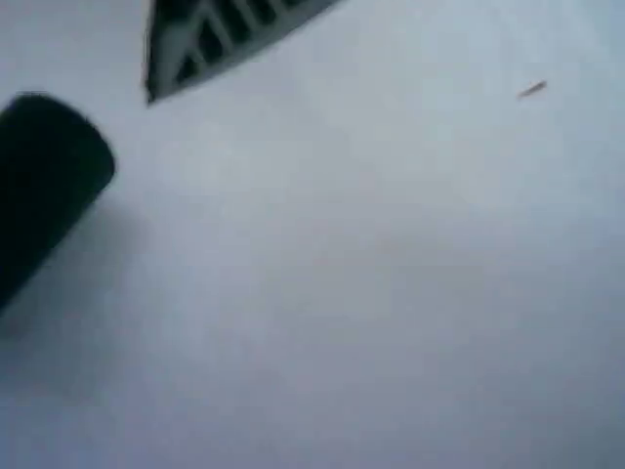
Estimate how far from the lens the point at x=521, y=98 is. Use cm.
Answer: Its depth is about 15.1 centimeters.
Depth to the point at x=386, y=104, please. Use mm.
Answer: Close to 153 millimeters.
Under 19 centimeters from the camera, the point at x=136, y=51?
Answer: Yes.
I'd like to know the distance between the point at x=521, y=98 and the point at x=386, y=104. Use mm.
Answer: About 46 millimeters, straight-line.
